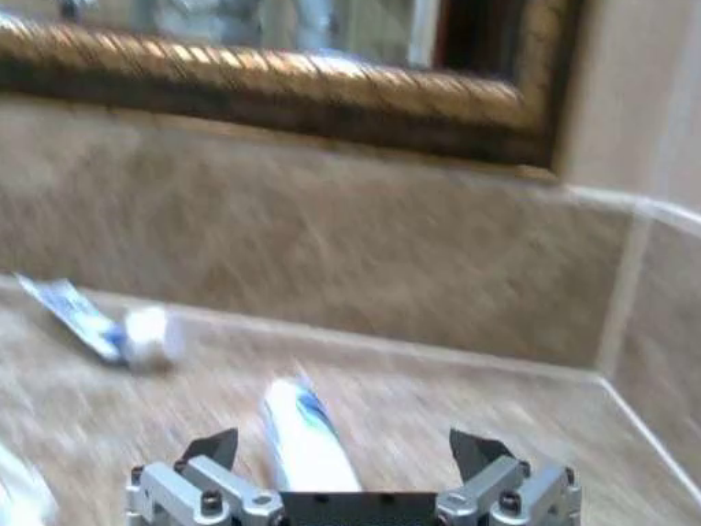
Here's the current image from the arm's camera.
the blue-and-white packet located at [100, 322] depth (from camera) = 35.1 cm
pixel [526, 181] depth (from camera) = 38.0 cm
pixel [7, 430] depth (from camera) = 26.0 cm
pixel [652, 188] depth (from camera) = 38.9 cm
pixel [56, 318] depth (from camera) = 37.4 cm
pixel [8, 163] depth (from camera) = 38.0 cm
